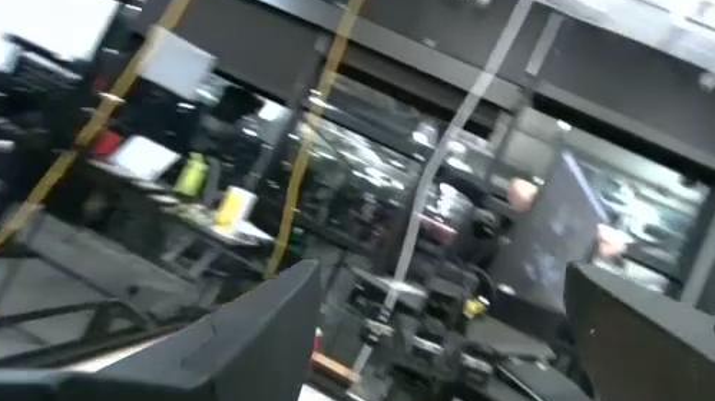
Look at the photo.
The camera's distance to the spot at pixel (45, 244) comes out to 297 cm.
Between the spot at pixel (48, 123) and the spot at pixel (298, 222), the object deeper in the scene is the spot at pixel (298, 222).
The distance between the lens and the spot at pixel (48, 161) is 247 cm.
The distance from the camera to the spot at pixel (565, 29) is 263 cm.
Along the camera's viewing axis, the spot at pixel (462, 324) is 63 cm out.
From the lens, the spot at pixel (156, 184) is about 267 cm away.
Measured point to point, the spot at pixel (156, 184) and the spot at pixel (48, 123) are 58 cm apart.
